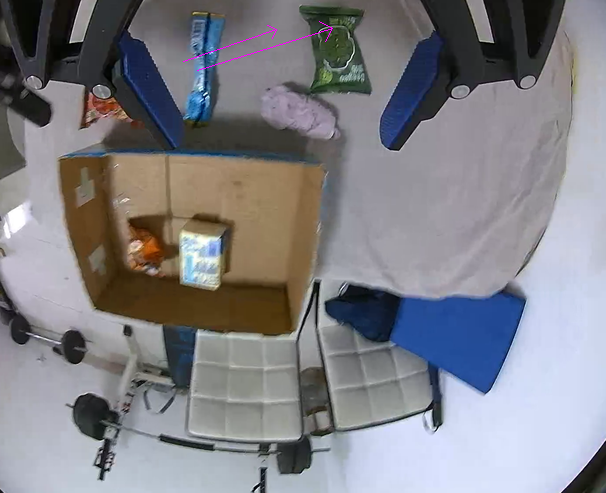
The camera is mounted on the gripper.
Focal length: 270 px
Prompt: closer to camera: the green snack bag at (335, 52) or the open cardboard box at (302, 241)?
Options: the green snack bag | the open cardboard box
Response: the green snack bag

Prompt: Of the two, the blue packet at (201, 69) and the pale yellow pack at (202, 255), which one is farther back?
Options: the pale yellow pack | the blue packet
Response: the pale yellow pack

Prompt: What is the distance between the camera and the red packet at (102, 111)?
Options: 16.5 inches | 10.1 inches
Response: 10.1 inches

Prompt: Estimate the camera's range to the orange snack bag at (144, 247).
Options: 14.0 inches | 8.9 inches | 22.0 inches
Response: 14.0 inches

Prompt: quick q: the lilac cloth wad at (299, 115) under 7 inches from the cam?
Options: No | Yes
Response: No

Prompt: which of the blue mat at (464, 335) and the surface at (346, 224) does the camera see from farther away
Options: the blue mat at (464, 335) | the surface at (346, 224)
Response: the blue mat at (464, 335)

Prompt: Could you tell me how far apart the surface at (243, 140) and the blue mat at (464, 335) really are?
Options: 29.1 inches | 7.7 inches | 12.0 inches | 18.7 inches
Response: 29.1 inches

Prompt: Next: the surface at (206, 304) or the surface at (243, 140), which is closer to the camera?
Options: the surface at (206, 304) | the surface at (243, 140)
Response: the surface at (243, 140)

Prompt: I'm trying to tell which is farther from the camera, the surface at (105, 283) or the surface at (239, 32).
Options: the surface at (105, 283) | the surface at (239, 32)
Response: the surface at (105, 283)

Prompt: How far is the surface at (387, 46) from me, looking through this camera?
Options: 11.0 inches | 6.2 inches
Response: 11.0 inches

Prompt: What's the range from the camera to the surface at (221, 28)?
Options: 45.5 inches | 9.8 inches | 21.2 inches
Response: 9.8 inches

